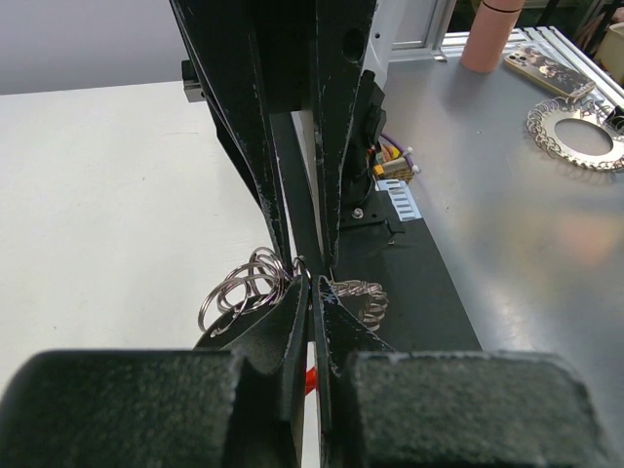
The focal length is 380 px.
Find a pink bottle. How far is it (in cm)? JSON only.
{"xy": [492, 34], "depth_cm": 62.5}
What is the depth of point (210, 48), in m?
0.116
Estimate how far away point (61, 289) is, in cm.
40.7
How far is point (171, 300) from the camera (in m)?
0.405
